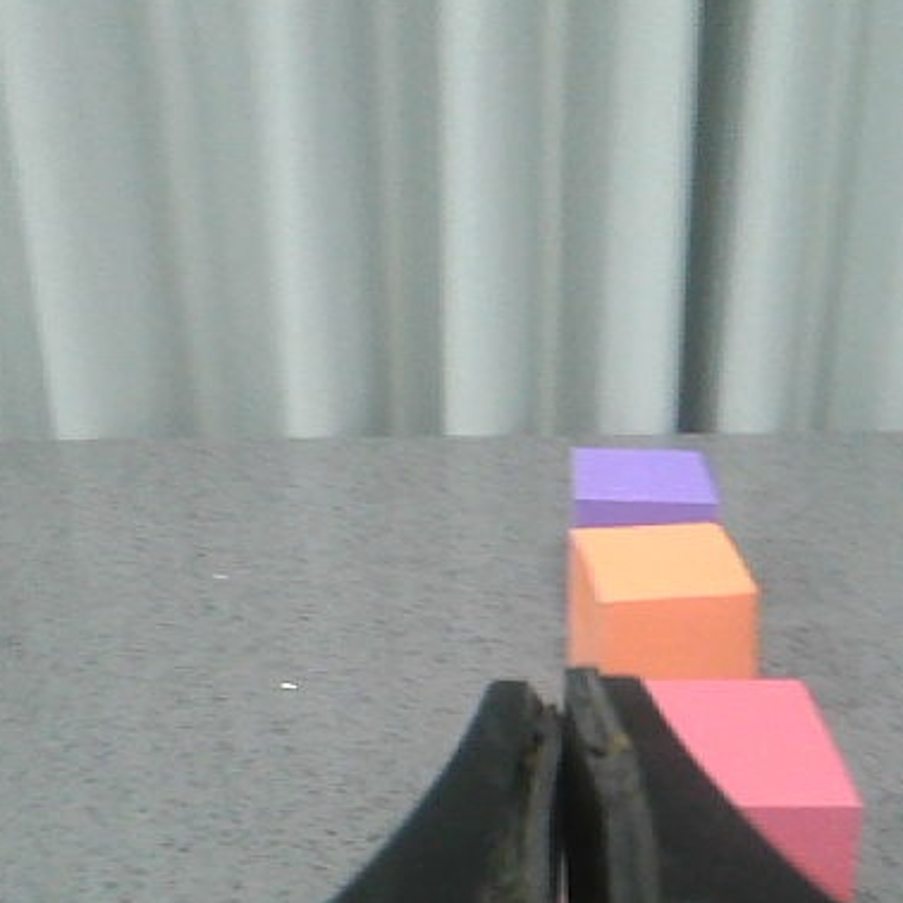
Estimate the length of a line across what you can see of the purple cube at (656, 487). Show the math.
Real span ~ 6.0 cm
Endpoints: (574, 487), (713, 487)
Apparent span = 713 - 574 = 139 px
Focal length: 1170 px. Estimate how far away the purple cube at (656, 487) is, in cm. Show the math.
Depth = focal length * real span / apparent span = 1170 * 6.0 / 139 = 50.5 cm
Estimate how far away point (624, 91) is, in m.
0.669
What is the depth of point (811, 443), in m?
0.729
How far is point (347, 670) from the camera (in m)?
0.477
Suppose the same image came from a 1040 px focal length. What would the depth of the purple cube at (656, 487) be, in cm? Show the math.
Depth = focal length * real span / apparent span = 1040 * 6.0 / 139 = 44.9 cm
